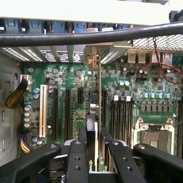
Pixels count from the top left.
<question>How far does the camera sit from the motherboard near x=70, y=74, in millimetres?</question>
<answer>Approx. 258 millimetres</answer>
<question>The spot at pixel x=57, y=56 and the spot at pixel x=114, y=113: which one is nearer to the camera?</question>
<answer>The spot at pixel x=57, y=56</answer>
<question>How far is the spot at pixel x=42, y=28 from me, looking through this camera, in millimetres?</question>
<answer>Approx. 133 millimetres</answer>
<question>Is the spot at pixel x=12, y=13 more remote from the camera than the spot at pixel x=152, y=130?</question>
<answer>No</answer>
